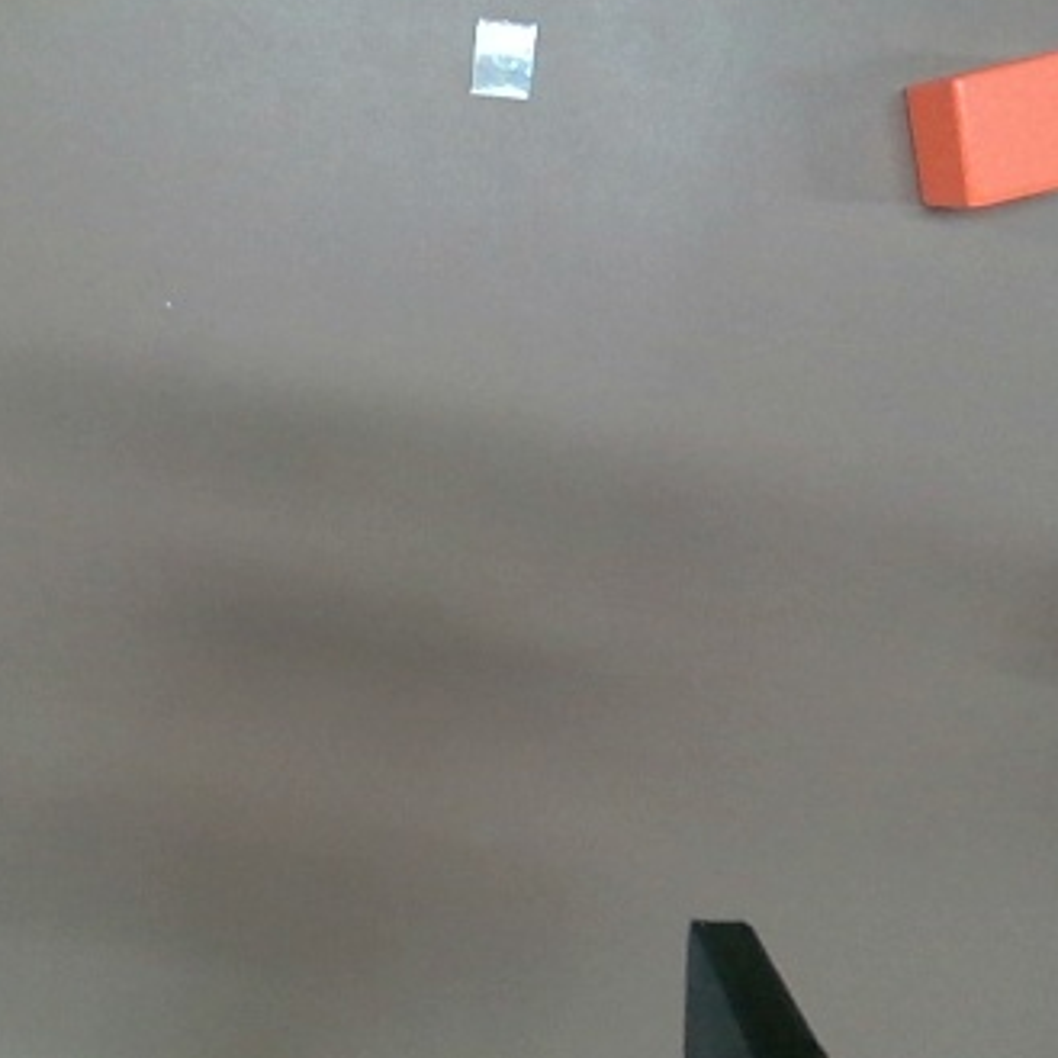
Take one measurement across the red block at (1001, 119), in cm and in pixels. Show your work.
Actual span ≈ 4.8 cm
Edges: (990, 69), (1020, 197)
Apparent span = √((1020 - 990)² + (197 - 69)²) = 131 px
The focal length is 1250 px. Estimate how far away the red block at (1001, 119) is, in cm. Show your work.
Distance from the camera = focal length × actual span / apparent span = 1250 × 4.8 / 131 = 45.8 cm
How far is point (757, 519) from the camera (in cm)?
54.7
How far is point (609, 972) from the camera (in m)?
0.602
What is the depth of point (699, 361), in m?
0.532
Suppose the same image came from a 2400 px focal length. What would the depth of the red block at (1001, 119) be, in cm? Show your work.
Distance from the camera = focal length × actual span / apparent span = 2400 × 4.8 / 131 = 87.9 cm
